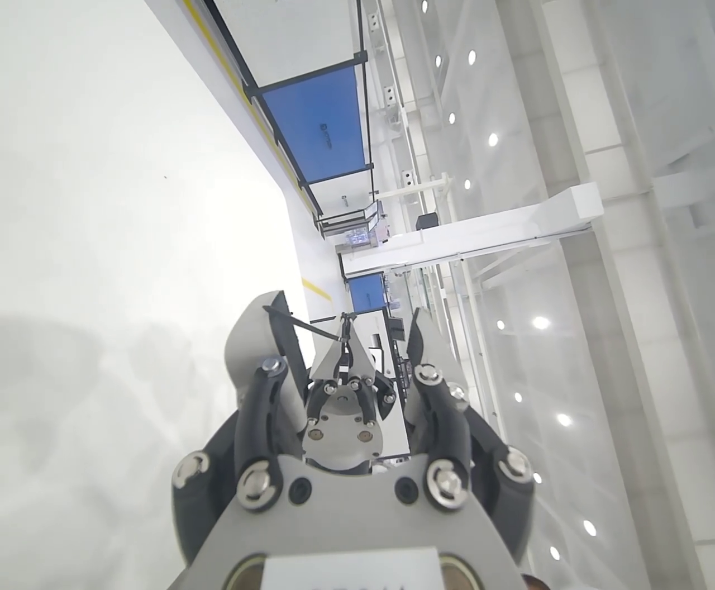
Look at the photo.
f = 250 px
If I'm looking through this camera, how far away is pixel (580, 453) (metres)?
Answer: 3.2 meters
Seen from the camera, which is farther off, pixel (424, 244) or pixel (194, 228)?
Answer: Pixel (424, 244)
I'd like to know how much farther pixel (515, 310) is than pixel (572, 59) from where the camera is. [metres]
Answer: 1.1 meters
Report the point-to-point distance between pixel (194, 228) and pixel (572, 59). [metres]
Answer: 4.5 meters
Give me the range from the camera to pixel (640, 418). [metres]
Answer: 2.7 meters
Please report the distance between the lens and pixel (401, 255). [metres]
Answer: 3.4 meters
